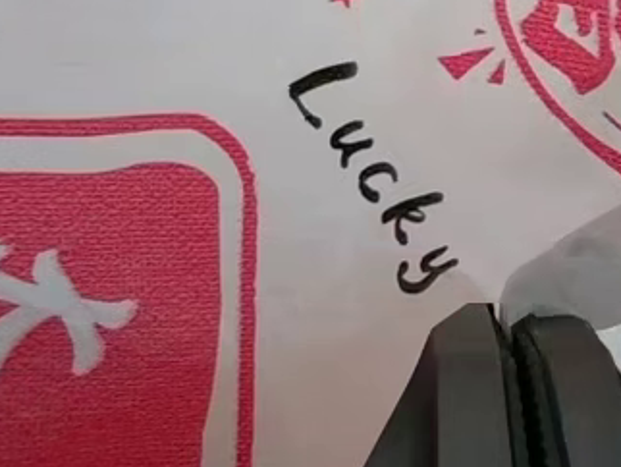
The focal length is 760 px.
Of the spot at (353,35) and the spot at (247,394), the camera is farther from the spot at (353,35).
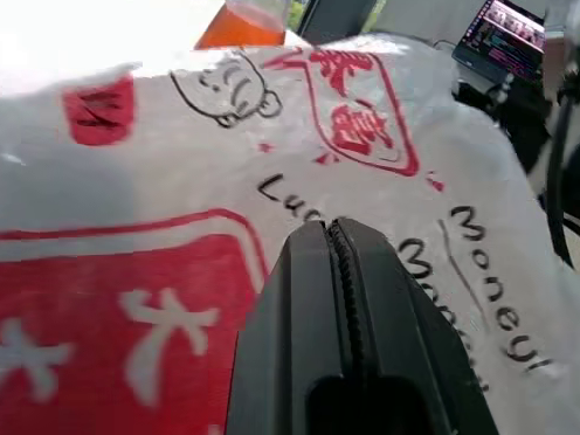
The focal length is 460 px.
Of the spot at (365,315) and the spot at (144,42), the camera is farther from the spot at (144,42).
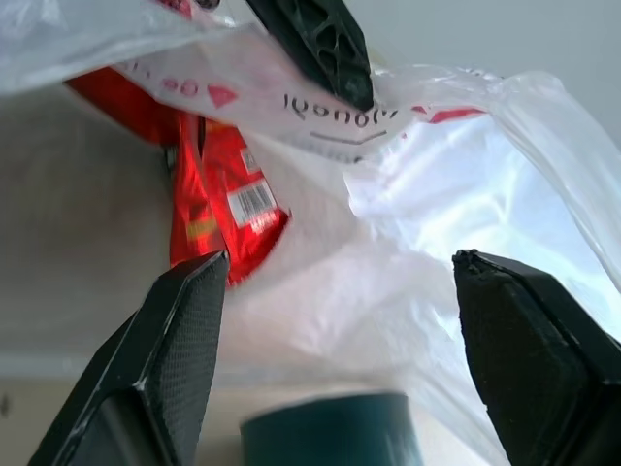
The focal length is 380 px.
Of the spot at (606,339) and the spot at (359,53), the camera is farther from the spot at (359,53).
